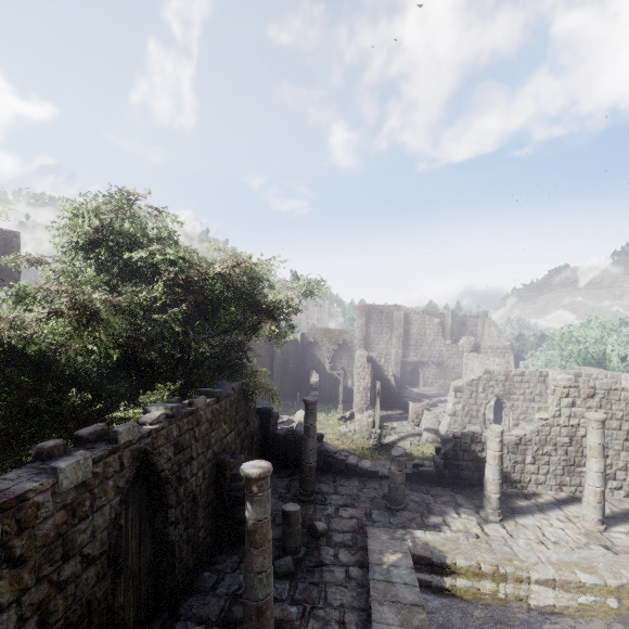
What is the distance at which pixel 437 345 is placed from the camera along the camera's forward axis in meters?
46.2

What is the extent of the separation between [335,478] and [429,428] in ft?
47.4

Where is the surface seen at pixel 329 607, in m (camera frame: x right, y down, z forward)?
(0.35, 7.14, 8.19)

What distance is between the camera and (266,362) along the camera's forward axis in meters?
42.0

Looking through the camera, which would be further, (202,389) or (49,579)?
(202,389)

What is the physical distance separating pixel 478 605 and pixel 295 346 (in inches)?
1509

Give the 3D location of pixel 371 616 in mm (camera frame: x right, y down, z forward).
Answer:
(1298, 6927, 7714)

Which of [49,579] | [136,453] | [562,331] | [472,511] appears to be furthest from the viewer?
[562,331]

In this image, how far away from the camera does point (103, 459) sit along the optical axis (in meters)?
5.96

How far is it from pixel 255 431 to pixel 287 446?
2.39m

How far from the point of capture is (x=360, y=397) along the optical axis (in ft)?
104

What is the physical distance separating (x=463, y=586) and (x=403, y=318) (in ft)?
127

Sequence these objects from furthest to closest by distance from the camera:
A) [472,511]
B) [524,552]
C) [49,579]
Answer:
[472,511], [524,552], [49,579]

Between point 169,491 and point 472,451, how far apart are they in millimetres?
12608

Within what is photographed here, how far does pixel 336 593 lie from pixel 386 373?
95.8 feet

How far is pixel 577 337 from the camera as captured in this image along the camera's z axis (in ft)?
148

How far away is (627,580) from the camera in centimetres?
908

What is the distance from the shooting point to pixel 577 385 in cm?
1467

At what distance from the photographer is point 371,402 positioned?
31811mm

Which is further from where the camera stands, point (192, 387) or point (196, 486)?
point (192, 387)

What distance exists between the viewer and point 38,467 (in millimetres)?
5226

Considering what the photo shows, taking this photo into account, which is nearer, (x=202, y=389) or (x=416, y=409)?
(x=202, y=389)

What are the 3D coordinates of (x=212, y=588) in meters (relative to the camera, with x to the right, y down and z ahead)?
(-2.65, 7.14, 8.81)
